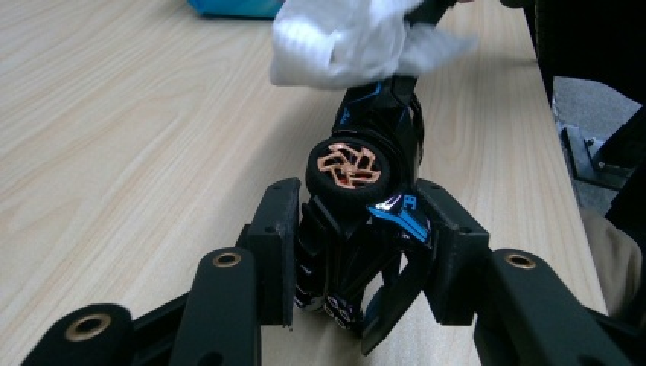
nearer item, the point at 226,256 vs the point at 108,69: the point at 226,256
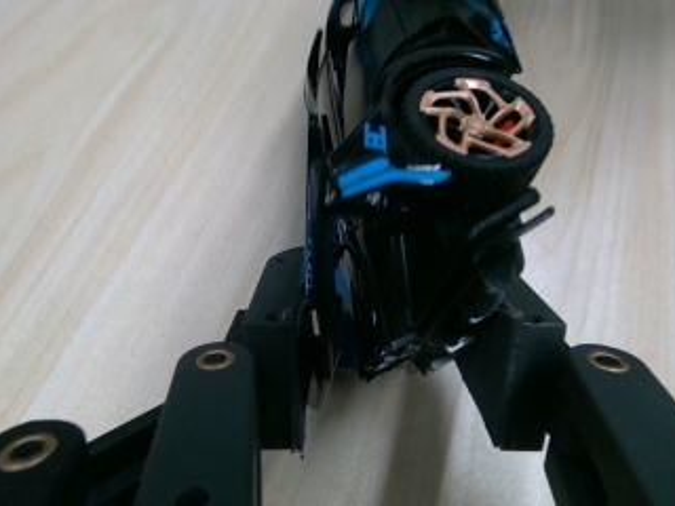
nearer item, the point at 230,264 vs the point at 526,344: the point at 526,344
